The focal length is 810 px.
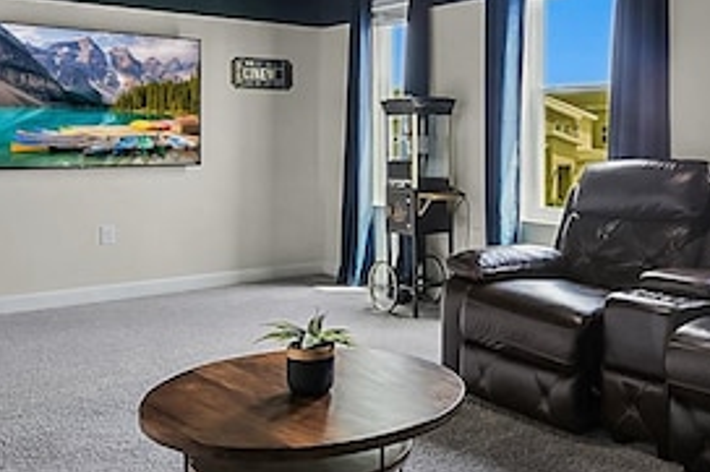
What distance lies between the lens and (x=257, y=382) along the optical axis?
2452 mm

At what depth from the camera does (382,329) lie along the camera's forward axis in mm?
5080

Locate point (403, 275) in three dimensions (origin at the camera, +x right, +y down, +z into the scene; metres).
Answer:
(0.37, 0.27, 5.75)

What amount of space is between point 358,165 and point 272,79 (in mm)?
1102

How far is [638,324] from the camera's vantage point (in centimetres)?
292

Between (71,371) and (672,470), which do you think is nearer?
(672,470)

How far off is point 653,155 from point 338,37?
3587 mm

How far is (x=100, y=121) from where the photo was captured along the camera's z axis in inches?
245

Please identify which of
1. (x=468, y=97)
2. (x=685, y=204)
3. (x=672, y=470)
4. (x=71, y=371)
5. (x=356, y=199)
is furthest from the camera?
(x=356, y=199)

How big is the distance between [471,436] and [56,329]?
10.2 feet

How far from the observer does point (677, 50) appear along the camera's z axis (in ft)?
13.0

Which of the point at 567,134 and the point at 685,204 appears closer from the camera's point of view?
the point at 685,204

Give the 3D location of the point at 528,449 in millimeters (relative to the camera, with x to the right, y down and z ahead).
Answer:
(676, 815, 3099)

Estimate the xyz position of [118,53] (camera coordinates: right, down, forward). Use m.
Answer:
(-1.68, -1.36, 6.23)

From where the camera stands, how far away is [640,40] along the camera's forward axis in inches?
159

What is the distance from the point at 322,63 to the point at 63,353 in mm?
3359

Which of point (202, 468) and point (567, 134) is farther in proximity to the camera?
point (567, 134)

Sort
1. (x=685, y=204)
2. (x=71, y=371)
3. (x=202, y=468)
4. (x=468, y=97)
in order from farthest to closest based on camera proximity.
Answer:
(x=468, y=97) → (x=71, y=371) → (x=685, y=204) → (x=202, y=468)

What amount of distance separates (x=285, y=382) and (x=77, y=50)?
4.39 m

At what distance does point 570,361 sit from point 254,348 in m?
2.09

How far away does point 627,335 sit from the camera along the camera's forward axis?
2968mm

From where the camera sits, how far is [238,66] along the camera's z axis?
678 cm

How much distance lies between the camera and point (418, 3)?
578cm
